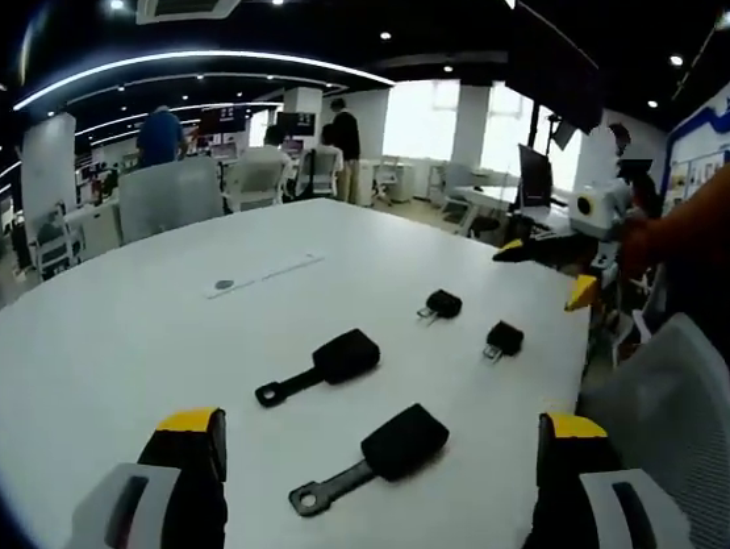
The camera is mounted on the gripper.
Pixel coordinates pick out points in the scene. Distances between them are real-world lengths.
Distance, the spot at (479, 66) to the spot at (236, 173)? Estimated: 414.2 centimetres.
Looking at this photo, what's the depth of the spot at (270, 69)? About 398.6 centimetres from the camera.
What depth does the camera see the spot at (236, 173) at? Its depth is about 208.9 centimetres.
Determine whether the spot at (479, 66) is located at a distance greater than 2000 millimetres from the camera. yes
